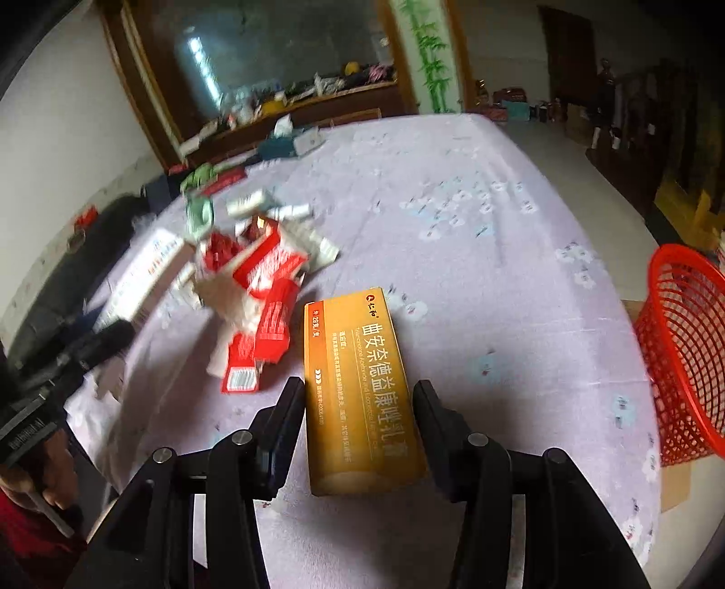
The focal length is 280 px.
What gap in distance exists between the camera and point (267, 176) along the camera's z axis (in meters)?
0.510

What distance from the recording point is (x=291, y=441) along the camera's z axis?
0.088 metres

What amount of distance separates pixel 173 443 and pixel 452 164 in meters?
0.460

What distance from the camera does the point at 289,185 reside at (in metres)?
0.432

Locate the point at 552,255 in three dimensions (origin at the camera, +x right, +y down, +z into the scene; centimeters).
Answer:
(16.2, -4.7, 18.7)

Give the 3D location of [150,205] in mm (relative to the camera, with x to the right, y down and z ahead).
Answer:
(-1136, -589, 1137)

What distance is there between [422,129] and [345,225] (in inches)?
15.92

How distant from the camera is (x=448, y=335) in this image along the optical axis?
172 mm

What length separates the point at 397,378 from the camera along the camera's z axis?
11.6cm

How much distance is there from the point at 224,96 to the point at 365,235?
151.9 centimetres

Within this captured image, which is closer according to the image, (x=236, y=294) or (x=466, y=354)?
(x=466, y=354)

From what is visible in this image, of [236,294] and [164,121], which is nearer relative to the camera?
[236,294]

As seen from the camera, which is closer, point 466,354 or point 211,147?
point 466,354

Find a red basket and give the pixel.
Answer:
[684,345]

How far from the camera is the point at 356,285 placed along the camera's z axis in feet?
0.741

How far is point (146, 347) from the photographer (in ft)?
0.831

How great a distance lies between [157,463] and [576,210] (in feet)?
6.990

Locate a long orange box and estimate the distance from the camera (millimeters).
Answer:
(358, 390), 115 millimeters

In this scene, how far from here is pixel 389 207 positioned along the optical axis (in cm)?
29.7
